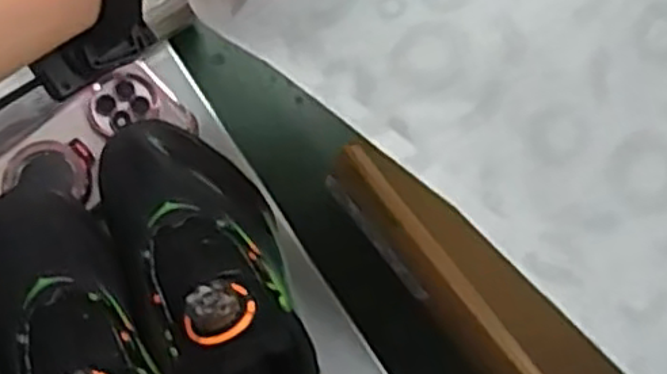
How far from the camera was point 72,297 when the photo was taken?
47.1 centimetres

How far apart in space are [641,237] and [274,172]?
306 millimetres

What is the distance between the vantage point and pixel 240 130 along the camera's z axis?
67.0 centimetres

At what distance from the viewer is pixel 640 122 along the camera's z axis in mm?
489

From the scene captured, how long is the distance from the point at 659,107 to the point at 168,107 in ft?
1.065

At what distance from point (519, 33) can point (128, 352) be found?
28.8cm

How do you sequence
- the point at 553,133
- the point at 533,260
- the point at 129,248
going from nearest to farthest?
the point at 533,260 < the point at 553,133 < the point at 129,248

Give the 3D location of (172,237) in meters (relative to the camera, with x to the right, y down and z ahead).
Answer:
(-0.098, 0.031, 0.494)

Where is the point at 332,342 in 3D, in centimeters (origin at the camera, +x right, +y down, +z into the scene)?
(-0.1, 10.7, 56.3)

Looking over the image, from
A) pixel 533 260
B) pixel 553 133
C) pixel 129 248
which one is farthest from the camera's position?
pixel 129 248

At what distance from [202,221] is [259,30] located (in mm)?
124

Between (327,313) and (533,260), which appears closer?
(533,260)

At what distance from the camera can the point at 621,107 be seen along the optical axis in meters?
0.486

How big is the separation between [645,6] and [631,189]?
0.351 feet

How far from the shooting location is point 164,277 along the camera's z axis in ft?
1.578

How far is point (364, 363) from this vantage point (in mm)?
557

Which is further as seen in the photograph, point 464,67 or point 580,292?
point 464,67

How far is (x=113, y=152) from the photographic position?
0.545 metres

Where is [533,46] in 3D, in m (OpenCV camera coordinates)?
(0.114, -0.080, 0.478)

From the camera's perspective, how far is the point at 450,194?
1.410 feet

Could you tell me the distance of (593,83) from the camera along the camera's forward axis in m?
0.481

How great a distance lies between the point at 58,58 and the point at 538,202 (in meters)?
0.277
